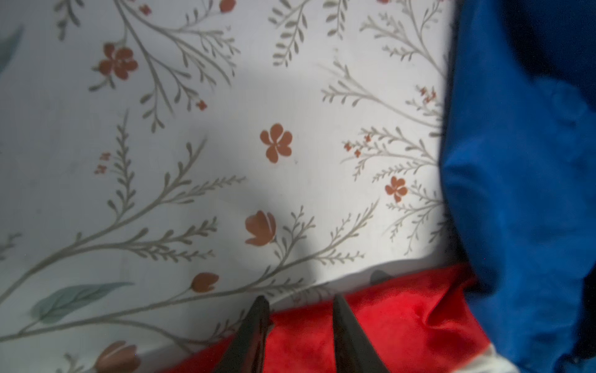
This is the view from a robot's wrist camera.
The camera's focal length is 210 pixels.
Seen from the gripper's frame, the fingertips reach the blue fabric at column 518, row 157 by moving 12.3 centimeters right, 4.9 centimeters up and 4.8 centimeters forward.
